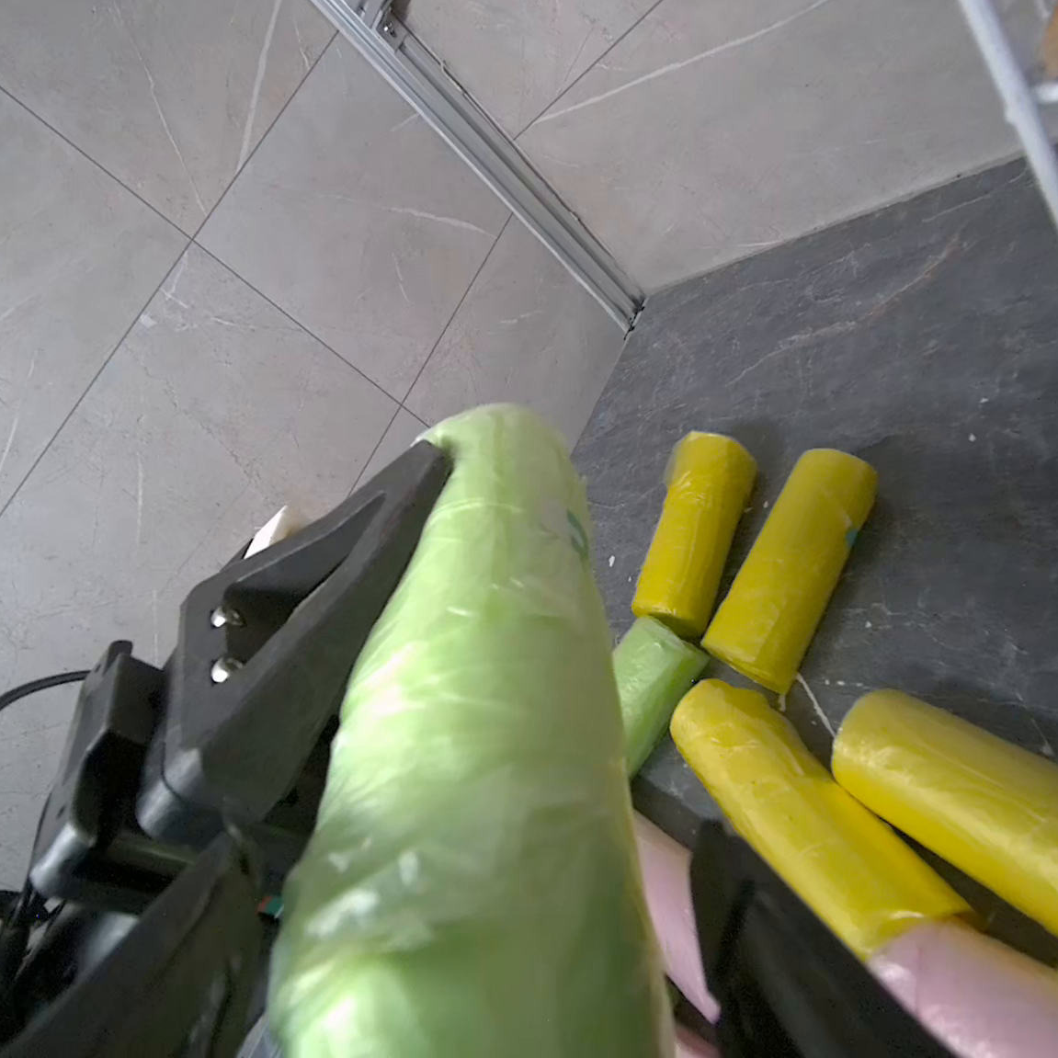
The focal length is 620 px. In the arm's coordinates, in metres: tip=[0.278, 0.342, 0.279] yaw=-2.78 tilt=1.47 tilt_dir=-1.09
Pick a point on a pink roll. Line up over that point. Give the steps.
Pink roll: pixel (1000, 1009)
Where the gripper would land: (490, 860)
Offset right in the image: about 0.007 m
Offset up in the image: about 0.026 m, ignoring height (the point only appears below the landing spot because of the viewpoint)
Image right, in the arm's axes = (cos(yaw), sin(yaw)) = (cos(-2.78), sin(-2.78)) = (-0.935, -0.354)
Image up, in the arm's axes = (-sin(yaw), cos(yaw)) = (0.354, -0.935)
Move = offset right * image right + offset up * image up = 0.007 * (-0.935, -0.354) + 0.026 * (0.354, -0.935) = (0.003, -0.027) m
New position = tip + move = (0.278, 0.342) + (0.003, -0.027) = (0.281, 0.315) m
Length of the move = sqrt(0.003^2 + (-0.027)^2) = 0.027 m
Lined up before the move (within 0.02 m)? 0.027 >= 0.02, so no
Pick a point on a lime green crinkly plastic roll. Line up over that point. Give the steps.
Lime green crinkly plastic roll: pixel (467, 937)
Where the gripper would land: (490, 860)
Offset right in the image: about 0.005 m, ignoring height (the point only appears left of the landing spot because of the viewpoint)
Offset up in the image: about -0.015 m
Image right, in the arm's axes = (cos(yaw), sin(yaw)) = (cos(-2.78), sin(-2.78)) = (-0.935, -0.354)
Image up, in the arm's axes = (-sin(yaw), cos(yaw)) = (0.354, -0.935)
Move = offset right * image right + offset up * image up = 0.005 * (-0.935, -0.354) + (-0.015) * (0.354, -0.935) = (-0.010, 0.012) m
New position = tip + move = (0.278, 0.342) + (-0.010, 0.012) = (0.268, 0.354) m
Length of the move = sqrt((-0.010)^2 + 0.012^2) = 0.016 m
Lined up before the move (within 0.02 m)? 0.016 < 0.02, so yes
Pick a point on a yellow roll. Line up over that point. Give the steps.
Yellow roll: pixel (823, 841)
Where the gripper would land: (490, 860)
Offset right in the image: about -0.026 m, ignoring height (the point only appears right of the landing spot because of the viewpoint)
Offset up in the image: about 0.091 m
Image right, in the arm's axes = (cos(yaw), sin(yaw)) = (cos(-2.78), sin(-2.78)) = (-0.935, -0.354)
Image up, in the arm's axes = (-sin(yaw), cos(yaw)) = (0.354, -0.935)
Move = offset right * image right + offset up * image up = -0.026 * (-0.935, -0.354) + 0.091 * (0.354, -0.935) = (0.057, -0.076) m
New position = tip + move = (0.278, 0.342) + (0.057, -0.076) = (0.335, 0.266) m
Length of the move = sqrt(0.057^2 + (-0.076)^2) = 0.095 m
Lined up before the move (within 0.02 m)? 0.095 >= 0.02, so no
